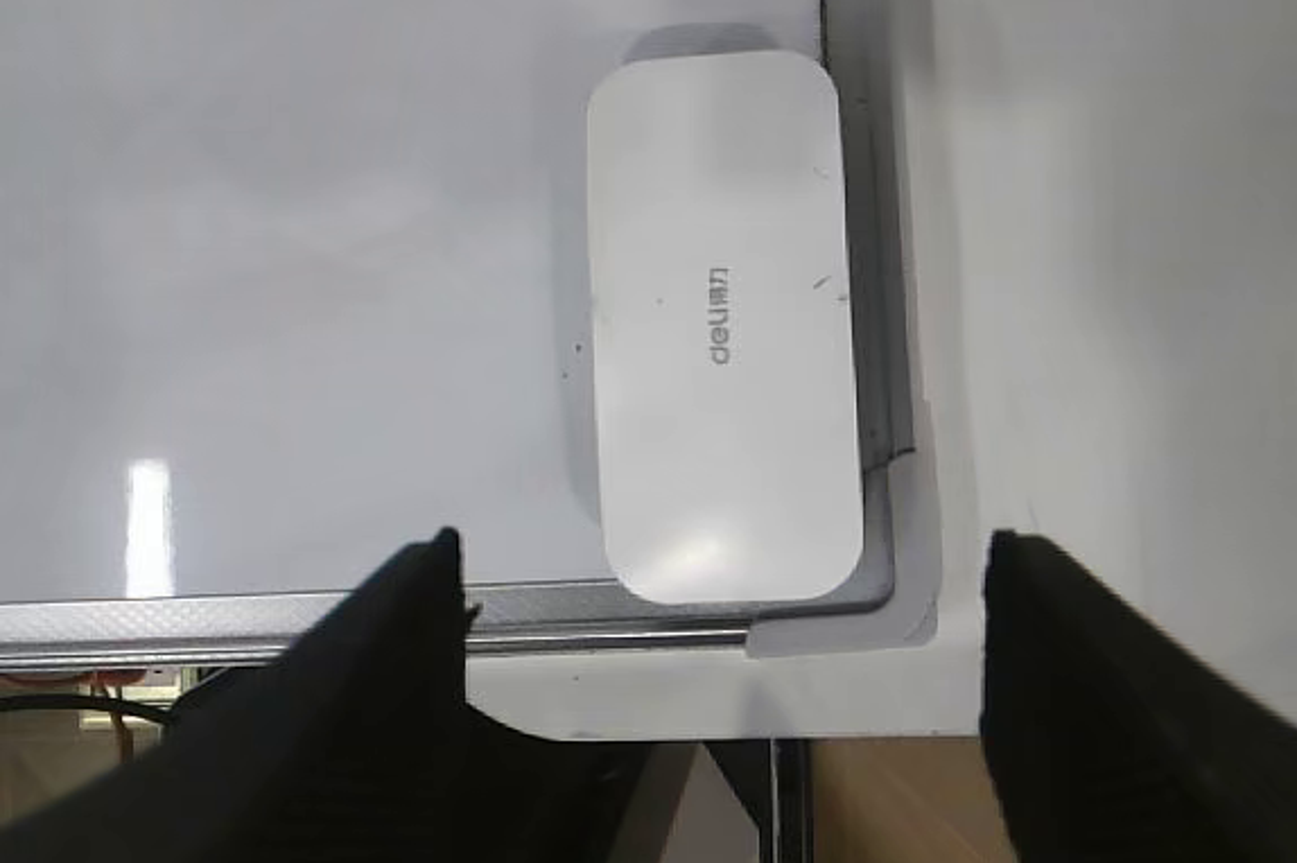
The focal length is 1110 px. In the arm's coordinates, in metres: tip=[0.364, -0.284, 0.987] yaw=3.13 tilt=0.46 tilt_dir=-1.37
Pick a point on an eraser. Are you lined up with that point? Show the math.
Eraser: at (724, 398)
Where the gripper would land: (769, 496)
Error right in the picture: about -0.010 m
Error up in the picture: about 0.023 m
Picture right, in the arm's axes = (cos(yaw), sin(yaw)) = (cos(3.13), sin(3.13)) = (-1.000, 0.012)
Picture up, in the arm's axes = (-sin(yaw), cos(yaw)) = (-0.012, -1.000)
Move = error right * picture right + error up * picture up = -0.010 * (-1.000, 0.012) + 0.023 * (-0.012, -1.000) = (0.010, -0.023) m
Goal = tip + move = (0.364, -0.284) + (0.010, -0.023) = (0.374, -0.307) m
Length of the move = sqrt(0.010^2 + (-0.023)^2) = 0.025 m
Lined up (within 0.02 m)? 0.025 >= 0.02, so no
